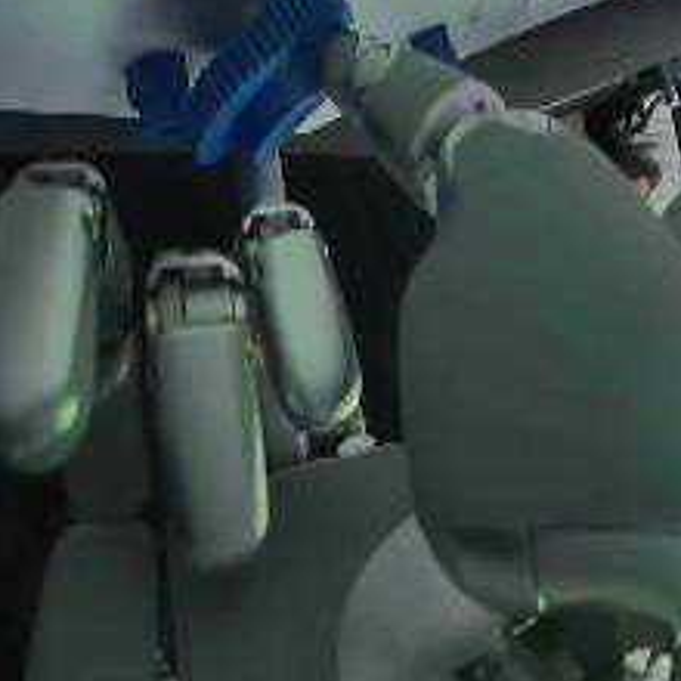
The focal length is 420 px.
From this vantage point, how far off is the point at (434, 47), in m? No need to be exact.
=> 0.17
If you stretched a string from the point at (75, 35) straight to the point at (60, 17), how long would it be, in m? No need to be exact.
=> 0.01
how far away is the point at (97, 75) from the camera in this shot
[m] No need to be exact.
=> 0.12
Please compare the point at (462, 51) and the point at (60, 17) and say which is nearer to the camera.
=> point at (60, 17)
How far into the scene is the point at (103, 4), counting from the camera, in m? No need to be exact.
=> 0.09
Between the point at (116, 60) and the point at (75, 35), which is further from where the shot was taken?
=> point at (116, 60)
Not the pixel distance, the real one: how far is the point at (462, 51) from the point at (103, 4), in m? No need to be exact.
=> 0.19
